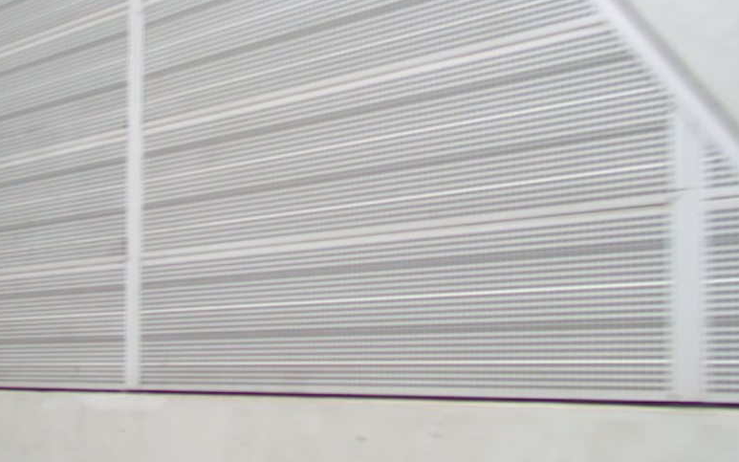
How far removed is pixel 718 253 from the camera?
2589 millimetres

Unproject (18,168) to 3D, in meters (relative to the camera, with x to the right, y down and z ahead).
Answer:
(-1.52, -0.28, 4.03)

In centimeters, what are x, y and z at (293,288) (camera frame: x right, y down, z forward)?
(-26, 18, 322)

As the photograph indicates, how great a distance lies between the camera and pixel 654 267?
2.66 meters

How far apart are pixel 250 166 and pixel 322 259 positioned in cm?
43

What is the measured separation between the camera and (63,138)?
393 cm

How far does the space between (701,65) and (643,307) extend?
60 centimetres

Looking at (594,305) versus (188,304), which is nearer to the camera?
(594,305)

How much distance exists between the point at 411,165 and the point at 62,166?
5.40 ft

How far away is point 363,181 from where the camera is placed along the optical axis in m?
3.14

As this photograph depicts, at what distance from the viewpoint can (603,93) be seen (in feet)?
9.09

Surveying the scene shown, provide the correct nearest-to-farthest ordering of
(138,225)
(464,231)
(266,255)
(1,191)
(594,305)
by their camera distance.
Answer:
1. (594,305)
2. (464,231)
3. (266,255)
4. (138,225)
5. (1,191)

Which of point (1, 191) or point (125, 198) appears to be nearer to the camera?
point (125, 198)

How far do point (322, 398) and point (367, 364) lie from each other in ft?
0.72

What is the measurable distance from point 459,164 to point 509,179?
6.5 inches

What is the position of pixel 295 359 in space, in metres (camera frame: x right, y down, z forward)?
(-0.24, 0.41, 3.18)

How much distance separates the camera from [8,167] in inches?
161

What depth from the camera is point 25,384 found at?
388 centimetres

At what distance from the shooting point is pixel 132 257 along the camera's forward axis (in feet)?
12.0

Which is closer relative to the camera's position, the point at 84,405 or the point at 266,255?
the point at 266,255

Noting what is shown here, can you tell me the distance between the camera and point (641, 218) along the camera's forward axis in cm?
271

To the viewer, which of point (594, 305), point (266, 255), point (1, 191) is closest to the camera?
point (594, 305)

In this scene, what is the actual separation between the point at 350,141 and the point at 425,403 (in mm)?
847
